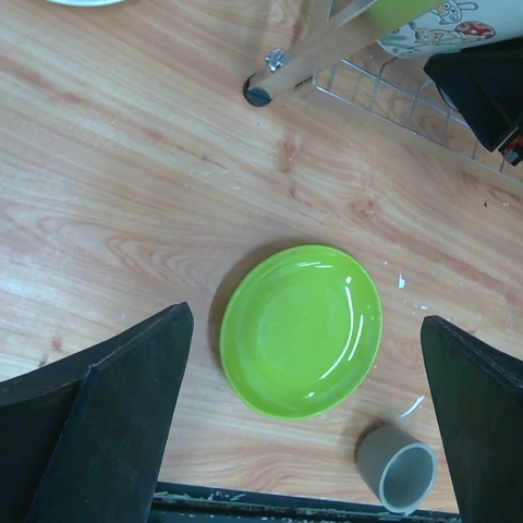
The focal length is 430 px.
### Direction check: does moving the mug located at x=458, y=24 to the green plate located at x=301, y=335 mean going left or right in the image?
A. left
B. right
A

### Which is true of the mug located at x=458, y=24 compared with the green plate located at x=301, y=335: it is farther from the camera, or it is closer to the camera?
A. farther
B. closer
B

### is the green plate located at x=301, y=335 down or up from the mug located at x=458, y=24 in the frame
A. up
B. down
B

